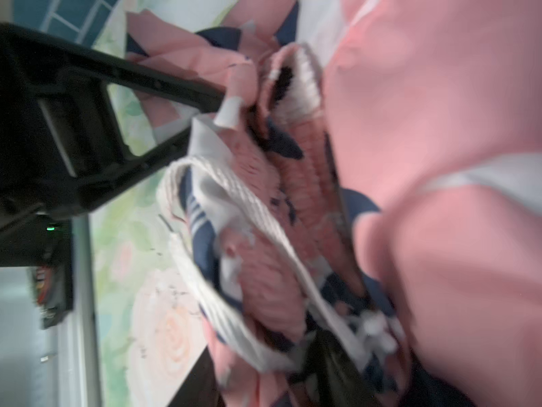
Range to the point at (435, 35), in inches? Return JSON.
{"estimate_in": 2.9}
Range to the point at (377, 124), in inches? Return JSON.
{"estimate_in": 3.1}
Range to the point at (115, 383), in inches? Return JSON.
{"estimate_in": 7.8}
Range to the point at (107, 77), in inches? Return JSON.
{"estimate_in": 3.5}
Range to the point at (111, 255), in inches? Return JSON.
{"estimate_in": 9.3}
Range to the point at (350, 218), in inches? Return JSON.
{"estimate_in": 3.5}
